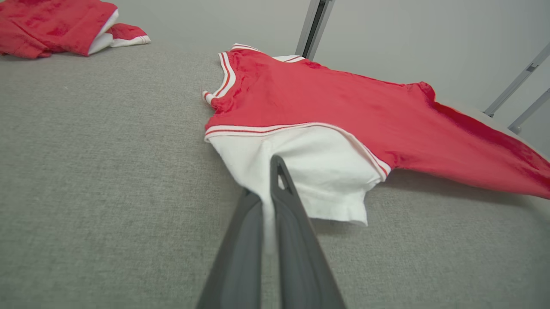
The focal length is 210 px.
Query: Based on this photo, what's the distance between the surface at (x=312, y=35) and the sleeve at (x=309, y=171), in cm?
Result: Close to 70.5 cm.
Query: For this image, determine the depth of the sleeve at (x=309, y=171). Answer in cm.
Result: Roughly 14.2 cm from the viewpoint.
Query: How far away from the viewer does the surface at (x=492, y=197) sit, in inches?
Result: It's 9.5 in away.
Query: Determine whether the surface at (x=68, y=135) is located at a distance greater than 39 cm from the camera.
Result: No
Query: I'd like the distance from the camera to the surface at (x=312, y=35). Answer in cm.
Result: 68.5 cm from the camera.
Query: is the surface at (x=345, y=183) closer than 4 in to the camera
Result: No
